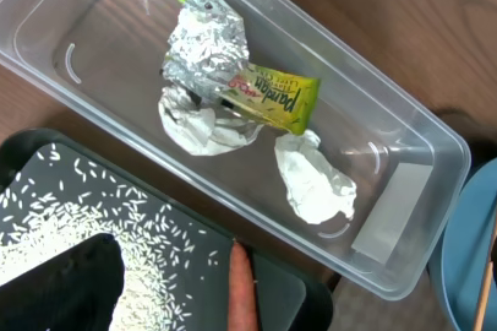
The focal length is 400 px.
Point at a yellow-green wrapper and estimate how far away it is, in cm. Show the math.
Pixel: (267, 96)
Opposite edges: (231, 80), (313, 109)
Apparent size = sqrt((313 - 231)^2 + (109 - 80)^2) = 87 px
Physical size ≈ 6.9 cm
Depth = focal length * physical size / apparent size = 400 * 6.9 / 87 = 31.7 cm
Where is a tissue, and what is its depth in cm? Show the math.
Pixel: (315, 179)
Opposite edges: (285, 185), (338, 171)
Apparent size = sqrt((338 - 285)^2 + (185 - 171)^2) = 55 px
Physical size ≈ 4.6 cm
Depth = focal length * physical size / apparent size = 400 * 4.6 / 55 = 33.5 cm
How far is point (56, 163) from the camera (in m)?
0.30
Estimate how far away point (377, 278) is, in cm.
28.6
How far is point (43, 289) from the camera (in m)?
0.07
